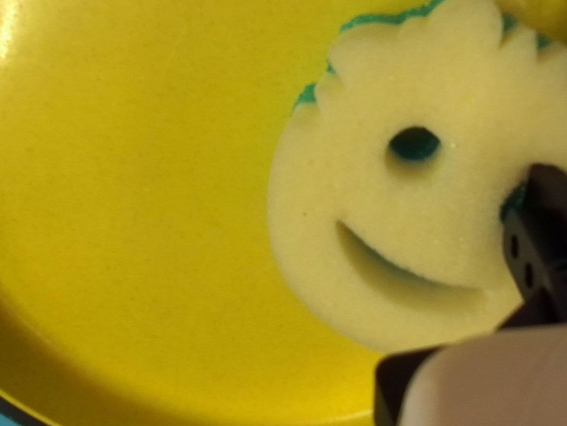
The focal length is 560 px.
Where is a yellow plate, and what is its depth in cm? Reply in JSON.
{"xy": [101, 197], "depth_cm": 19.7}
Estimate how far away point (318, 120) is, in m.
0.146
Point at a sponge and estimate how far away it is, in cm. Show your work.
Position in the image: (396, 186)
Edges: (327, 324), (522, 25)
Apparent span = √((522 − 327)² + (324 − 25)²) = 357 px
Physical span ≈ 9.7 cm
Distance = focal length × physical span / apparent span = 560 × 9.7 / 357 = 15.2 cm
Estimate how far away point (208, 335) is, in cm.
23.0
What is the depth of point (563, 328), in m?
0.079
